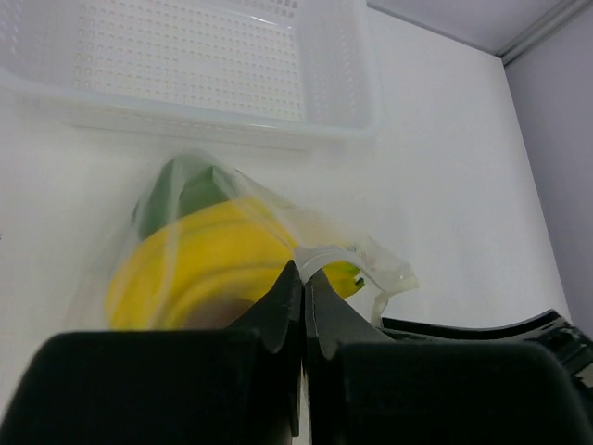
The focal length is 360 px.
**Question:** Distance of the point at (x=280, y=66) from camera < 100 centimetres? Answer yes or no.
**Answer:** Yes.

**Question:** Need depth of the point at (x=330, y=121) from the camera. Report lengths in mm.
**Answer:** Somewhere near 445 millimetres.

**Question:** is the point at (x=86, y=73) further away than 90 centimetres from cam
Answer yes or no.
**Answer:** No.

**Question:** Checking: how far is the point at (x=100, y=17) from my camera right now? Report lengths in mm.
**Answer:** It's 392 millimetres away.

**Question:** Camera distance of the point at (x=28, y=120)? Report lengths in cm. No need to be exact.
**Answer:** It's 34 centimetres away.

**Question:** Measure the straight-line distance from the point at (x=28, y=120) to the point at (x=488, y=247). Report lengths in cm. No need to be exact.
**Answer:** The distance is about 59 centimetres.

